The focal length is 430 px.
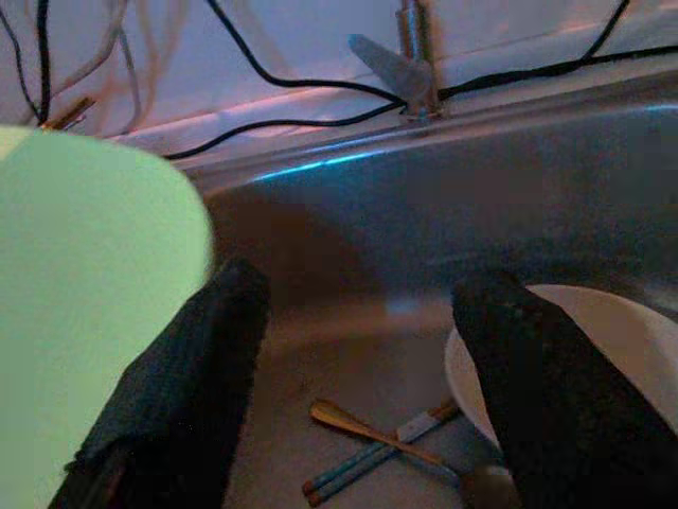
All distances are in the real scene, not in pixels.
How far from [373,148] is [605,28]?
226mm

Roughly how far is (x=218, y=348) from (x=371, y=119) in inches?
14.61

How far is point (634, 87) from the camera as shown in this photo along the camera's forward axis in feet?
1.040

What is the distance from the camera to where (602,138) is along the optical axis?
31.4 cm

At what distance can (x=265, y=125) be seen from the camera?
0.433 metres

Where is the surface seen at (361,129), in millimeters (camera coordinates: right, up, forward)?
(26, 112, 399)

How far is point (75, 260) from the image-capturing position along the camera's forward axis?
0.142 m

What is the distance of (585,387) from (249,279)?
6.2 centimetres

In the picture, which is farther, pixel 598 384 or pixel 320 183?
pixel 320 183

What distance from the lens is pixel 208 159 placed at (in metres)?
0.426

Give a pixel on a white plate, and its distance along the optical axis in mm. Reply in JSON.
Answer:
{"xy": [630, 337], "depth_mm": 314}

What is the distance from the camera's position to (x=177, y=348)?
65 mm

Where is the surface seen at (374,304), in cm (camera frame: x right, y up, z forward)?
(4.0, -5.4, 41.9)

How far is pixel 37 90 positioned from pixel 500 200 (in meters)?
0.451

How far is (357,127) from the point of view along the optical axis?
0.405m

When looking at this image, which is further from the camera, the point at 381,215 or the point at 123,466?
the point at 381,215

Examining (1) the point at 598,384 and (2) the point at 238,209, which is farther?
(2) the point at 238,209

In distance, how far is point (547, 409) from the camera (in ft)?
0.211
